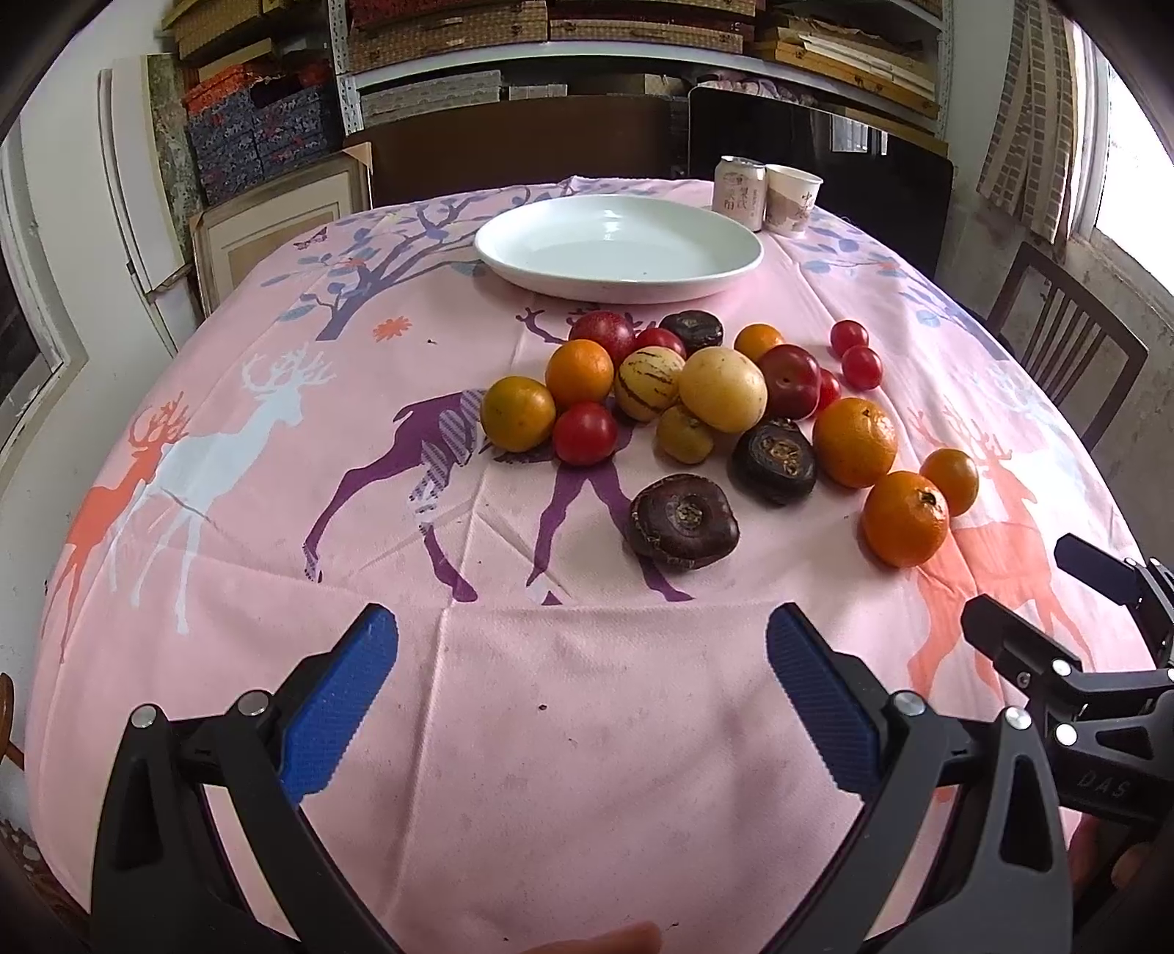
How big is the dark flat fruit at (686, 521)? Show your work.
Actual span ~ 4.4 cm
Endpoints: (632, 549), (728, 500)
Span in the image = sqrt((728 - 632)**2 + (549 - 500)**2) = 108 px
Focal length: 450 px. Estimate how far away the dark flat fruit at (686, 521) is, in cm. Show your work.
Depth = focal length * actual span / span in the image = 450 * 4.4 / 108 = 18.3 cm
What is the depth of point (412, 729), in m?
0.138
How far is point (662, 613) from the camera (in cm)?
16.5
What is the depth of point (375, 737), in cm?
13.5
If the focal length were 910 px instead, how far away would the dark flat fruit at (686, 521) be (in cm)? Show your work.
Depth = focal length * actual span / span in the image = 910 * 4.4 / 108 = 37.1 cm
